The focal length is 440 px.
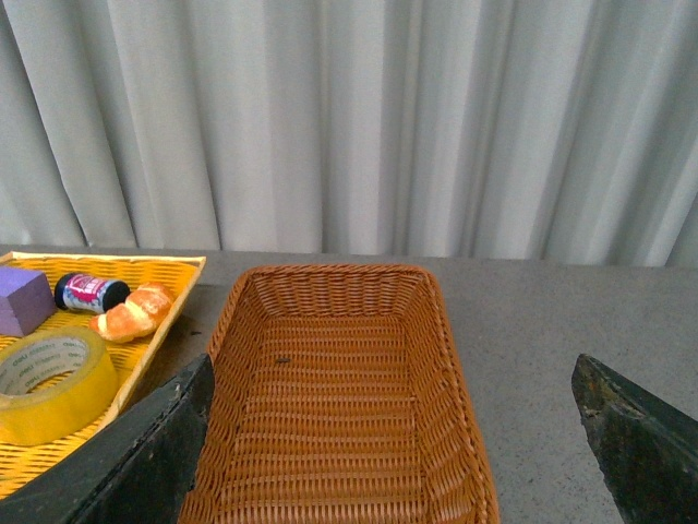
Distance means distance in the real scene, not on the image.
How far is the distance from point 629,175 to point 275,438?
2.041ft

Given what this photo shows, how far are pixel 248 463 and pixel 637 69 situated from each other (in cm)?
67.7

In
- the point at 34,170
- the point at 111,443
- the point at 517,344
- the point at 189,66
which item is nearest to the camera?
the point at 111,443

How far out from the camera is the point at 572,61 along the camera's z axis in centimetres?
56.8

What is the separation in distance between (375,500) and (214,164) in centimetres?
53.6

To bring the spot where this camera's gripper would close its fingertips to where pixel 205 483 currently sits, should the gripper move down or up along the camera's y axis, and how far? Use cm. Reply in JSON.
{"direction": "down", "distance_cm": 14.9}

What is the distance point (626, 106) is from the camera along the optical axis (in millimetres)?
602

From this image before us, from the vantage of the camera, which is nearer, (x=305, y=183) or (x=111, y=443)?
(x=111, y=443)

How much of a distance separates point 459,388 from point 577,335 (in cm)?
26.4

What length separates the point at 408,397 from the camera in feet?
1.464

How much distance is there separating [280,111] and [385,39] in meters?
0.171

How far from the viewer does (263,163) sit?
657 millimetres

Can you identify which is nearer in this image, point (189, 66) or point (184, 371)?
point (184, 371)

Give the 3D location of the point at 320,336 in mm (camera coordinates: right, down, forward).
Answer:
(-36, 84, 529)

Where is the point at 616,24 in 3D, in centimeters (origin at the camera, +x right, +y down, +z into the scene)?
(35.9, -32.6, 57.8)

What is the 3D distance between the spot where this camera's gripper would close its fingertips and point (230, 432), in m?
0.344

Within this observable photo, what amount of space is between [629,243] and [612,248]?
3.3cm

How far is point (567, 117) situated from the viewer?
612 millimetres

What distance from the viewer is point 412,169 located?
0.702m

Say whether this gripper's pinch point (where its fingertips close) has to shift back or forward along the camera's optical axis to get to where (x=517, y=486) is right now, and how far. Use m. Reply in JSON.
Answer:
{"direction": "forward", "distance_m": 0.274}

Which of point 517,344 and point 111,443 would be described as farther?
point 517,344

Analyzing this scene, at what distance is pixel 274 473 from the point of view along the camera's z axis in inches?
14.61

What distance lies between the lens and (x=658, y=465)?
0.075m

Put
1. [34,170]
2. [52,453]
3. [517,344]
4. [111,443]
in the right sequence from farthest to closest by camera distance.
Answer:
[34,170] > [517,344] > [52,453] > [111,443]

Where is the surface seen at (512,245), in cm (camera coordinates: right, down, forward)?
(27.3, -3.7, 73.0)

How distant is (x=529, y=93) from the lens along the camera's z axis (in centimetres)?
61.0

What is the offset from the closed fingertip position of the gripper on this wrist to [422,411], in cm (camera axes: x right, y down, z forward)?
(6.3, 11.6, 31.8)
